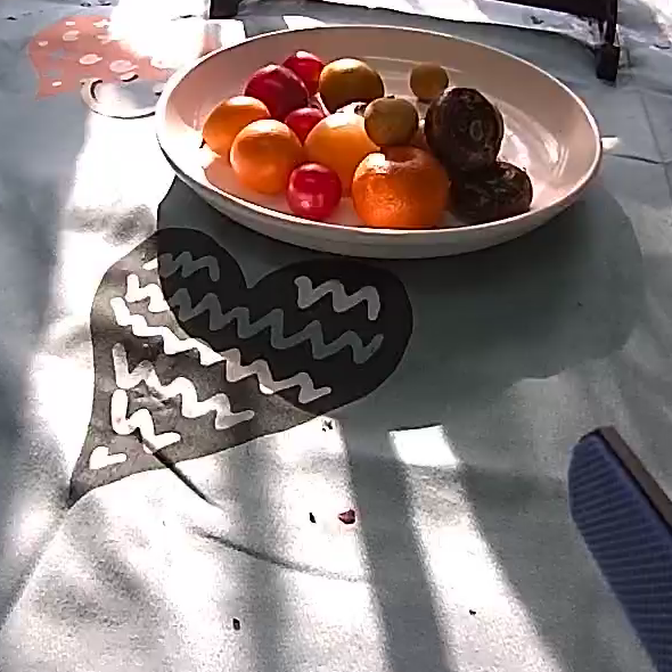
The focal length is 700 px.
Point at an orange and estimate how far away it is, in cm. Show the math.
Position in the image: (404, 187)
Edge pixels: (351, 187), (450, 187)
Size in pixels = 450 − 351 = 99 px
Real size ≈ 4.7 cm
Distance = focal length × real size / size in pixels = 700 × 4.7 / 99 = 33.2 cm
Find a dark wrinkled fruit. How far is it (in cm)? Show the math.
Position in the image: (461, 120)
Edge pixels: (436, 98), (493, 163)
Size in pixels = √((493 − 436)² + (163 − 98)²) = 86 px
Real size ≈ 4.3 cm
Distance = focal length × real size / size in pixels = 700 × 4.3 / 86 = 35.0 cm
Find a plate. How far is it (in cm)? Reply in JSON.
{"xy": [550, 130], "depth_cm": 41.1}
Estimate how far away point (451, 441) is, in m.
0.25
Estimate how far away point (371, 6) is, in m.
0.63
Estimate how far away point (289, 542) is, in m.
0.22
